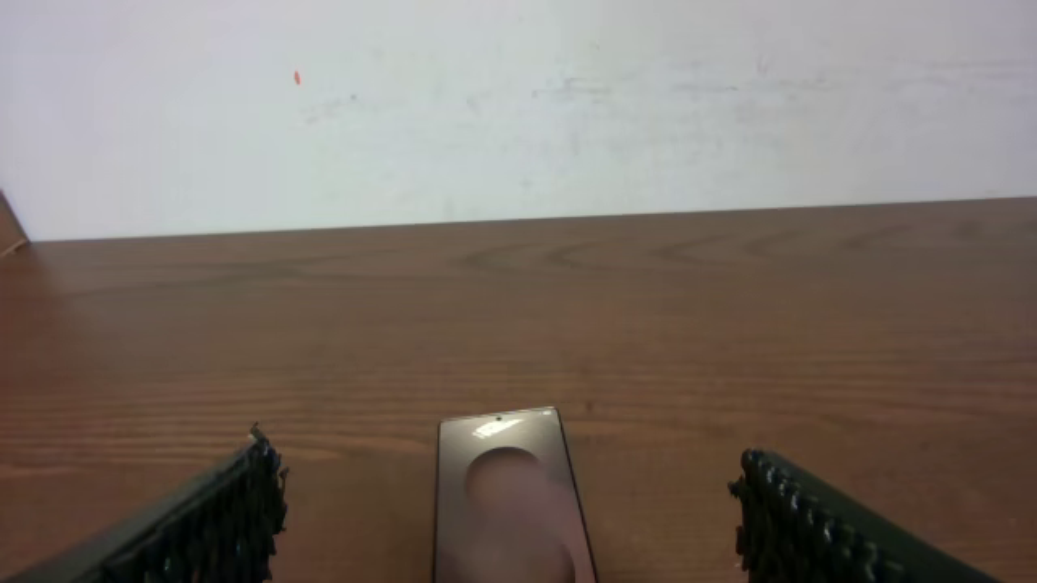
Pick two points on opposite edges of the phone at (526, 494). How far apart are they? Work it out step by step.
Real size ≈ 7.8 cm
Edge pixels: (436, 494), (577, 494)
Size in pixels = 577 - 436 = 141 px
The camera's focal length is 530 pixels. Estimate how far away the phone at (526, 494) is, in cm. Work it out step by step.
Depth = focal length × real size / size in pixels = 530 × 7.8 / 141 = 29.3 cm
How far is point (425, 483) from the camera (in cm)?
30.0
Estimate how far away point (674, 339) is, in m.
0.41
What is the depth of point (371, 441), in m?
0.33
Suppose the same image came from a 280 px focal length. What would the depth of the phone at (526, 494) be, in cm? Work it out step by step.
Depth = focal length × real size / size in pixels = 280 × 7.8 / 141 = 15.5 cm
